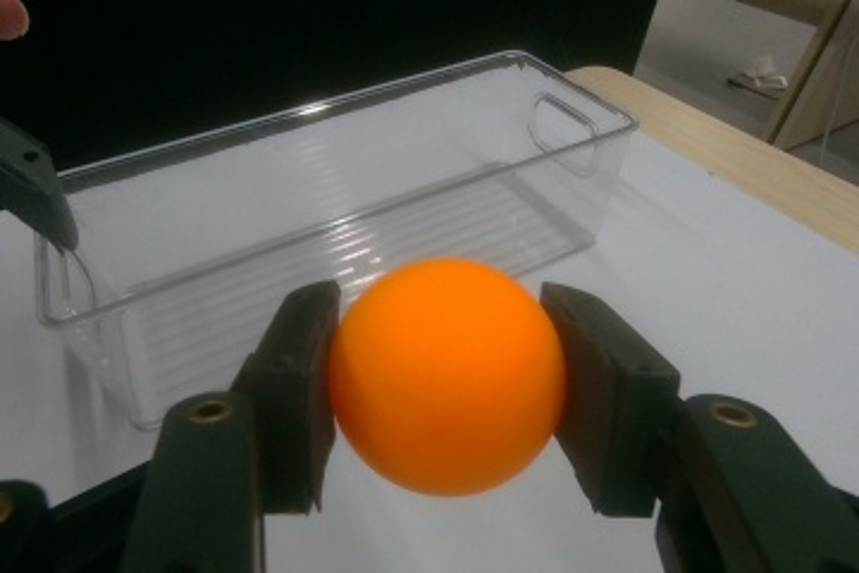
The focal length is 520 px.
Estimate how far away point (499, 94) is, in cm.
30.8
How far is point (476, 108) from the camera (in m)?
0.31
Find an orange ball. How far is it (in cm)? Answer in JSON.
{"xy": [445, 359], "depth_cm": 7.1}
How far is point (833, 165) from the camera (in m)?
1.47
